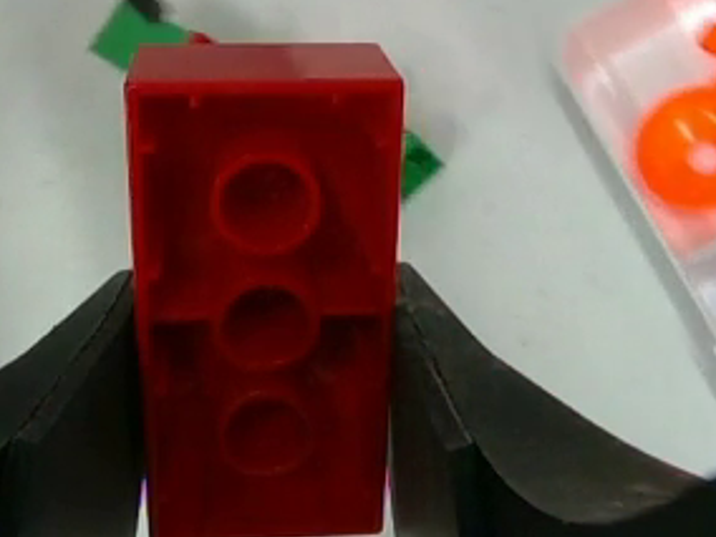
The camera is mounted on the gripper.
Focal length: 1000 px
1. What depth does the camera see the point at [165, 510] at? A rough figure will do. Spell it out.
five inches
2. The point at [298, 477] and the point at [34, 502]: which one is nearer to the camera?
the point at [34, 502]
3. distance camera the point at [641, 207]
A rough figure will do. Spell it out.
fourteen inches
